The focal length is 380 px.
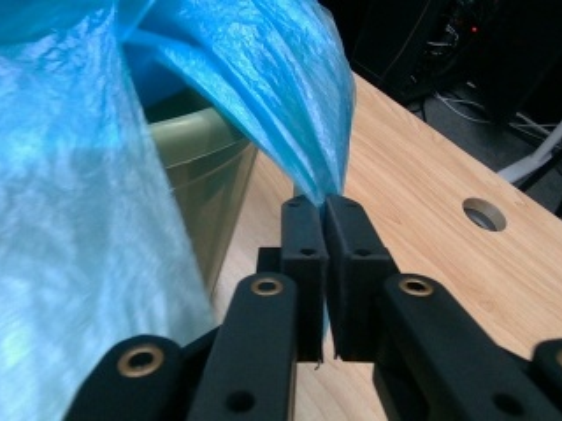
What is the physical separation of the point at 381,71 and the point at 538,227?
1.335 metres

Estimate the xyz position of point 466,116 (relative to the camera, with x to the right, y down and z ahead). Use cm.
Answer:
(89.7, -45.5, 184.2)

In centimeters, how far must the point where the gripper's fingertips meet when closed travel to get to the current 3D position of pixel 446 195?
36.1

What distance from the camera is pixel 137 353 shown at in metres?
0.058

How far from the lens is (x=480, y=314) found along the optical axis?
32.3 cm

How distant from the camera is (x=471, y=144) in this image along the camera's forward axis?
5.498 feet

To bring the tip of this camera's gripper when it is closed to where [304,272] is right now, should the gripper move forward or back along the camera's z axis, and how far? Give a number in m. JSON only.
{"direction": "back", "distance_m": 0.034}

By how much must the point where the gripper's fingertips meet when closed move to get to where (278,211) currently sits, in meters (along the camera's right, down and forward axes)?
(-0.011, -0.006, 0.246)

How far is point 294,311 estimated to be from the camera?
6.5 centimetres

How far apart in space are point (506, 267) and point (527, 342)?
0.079m

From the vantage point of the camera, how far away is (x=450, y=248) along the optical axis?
0.371 metres

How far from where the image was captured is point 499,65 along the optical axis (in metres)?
1.655

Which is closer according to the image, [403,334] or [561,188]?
[403,334]

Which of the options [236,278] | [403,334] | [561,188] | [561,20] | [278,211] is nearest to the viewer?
[403,334]

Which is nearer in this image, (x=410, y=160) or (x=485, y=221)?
(x=485, y=221)

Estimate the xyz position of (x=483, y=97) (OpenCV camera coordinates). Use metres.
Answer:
(0.940, -0.526, 1.762)

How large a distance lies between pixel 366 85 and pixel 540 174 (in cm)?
74.2

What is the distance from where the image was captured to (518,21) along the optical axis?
1.550 metres

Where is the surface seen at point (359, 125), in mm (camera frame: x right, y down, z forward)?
(100, -109, 490)

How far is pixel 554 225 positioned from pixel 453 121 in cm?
150.9

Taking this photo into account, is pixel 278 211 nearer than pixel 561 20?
Yes

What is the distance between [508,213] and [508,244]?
5.3 cm

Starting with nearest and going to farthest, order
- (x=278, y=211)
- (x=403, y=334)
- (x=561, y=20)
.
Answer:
(x=403, y=334) → (x=278, y=211) → (x=561, y=20)

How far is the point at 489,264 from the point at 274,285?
1.177ft

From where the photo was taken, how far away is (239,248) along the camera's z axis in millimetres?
319

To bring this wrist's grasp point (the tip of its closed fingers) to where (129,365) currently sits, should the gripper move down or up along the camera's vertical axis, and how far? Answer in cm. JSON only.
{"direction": "down", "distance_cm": 1.7}

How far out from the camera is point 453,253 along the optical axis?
0.367m
